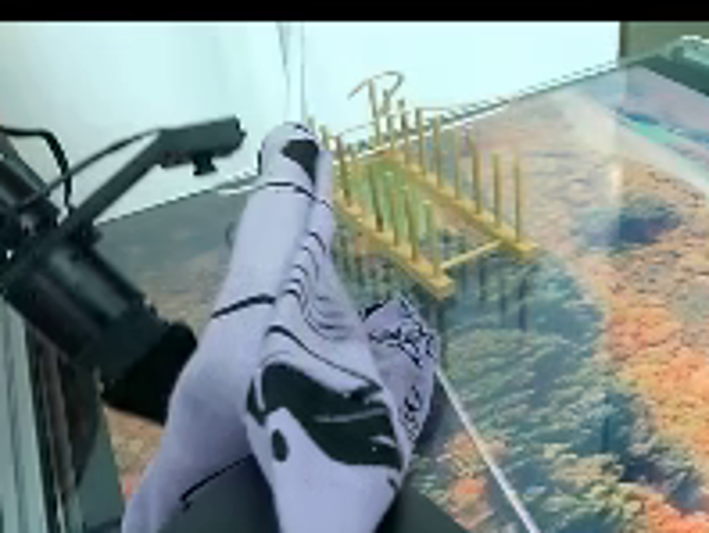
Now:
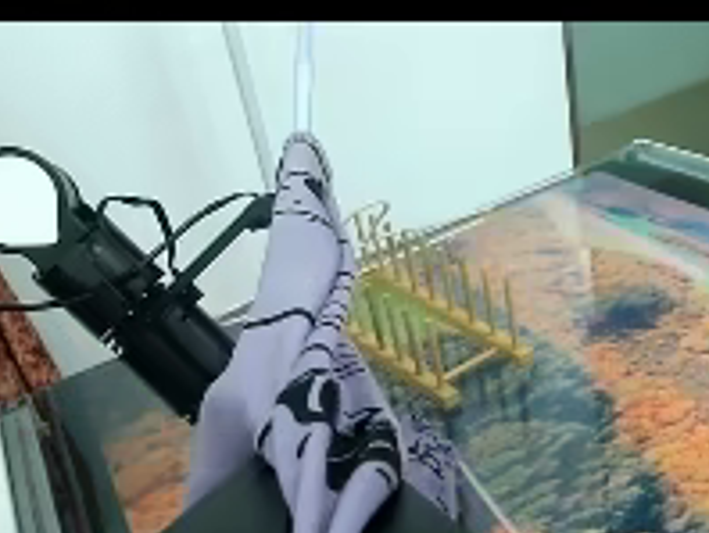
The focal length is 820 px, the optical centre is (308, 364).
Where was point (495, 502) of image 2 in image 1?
[463, 408]
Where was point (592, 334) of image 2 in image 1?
[590, 245]
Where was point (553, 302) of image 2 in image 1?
[554, 208]
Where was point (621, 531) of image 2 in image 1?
[584, 448]
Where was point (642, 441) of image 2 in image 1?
[621, 360]
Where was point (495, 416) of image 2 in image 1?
[479, 321]
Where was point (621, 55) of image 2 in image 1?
out of view
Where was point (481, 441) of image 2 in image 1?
[461, 346]
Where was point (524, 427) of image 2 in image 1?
[506, 335]
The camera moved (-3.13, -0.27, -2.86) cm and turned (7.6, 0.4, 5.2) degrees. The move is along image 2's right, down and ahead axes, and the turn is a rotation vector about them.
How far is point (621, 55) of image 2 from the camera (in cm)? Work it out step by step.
In image 1: out of view, so can't triangulate
Depth by eye ~ 257.5 cm
